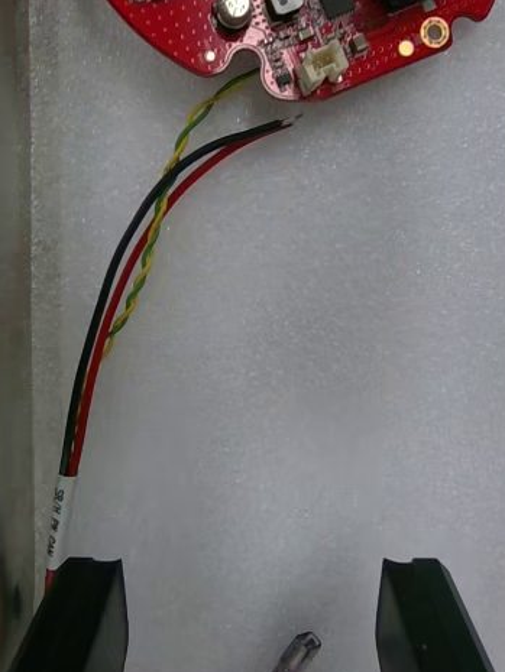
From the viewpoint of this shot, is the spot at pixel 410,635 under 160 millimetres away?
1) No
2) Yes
2) Yes

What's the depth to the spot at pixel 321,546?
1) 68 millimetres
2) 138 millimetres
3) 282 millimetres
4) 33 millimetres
2) 138 millimetres

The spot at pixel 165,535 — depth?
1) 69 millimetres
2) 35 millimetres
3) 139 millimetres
3) 139 millimetres

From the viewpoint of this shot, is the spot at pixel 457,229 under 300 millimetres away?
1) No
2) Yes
2) Yes

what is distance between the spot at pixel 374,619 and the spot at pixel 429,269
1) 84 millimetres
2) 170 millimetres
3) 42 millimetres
1) 84 millimetres

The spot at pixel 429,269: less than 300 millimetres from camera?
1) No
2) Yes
2) Yes

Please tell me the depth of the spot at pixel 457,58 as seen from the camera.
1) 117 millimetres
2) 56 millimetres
1) 117 millimetres

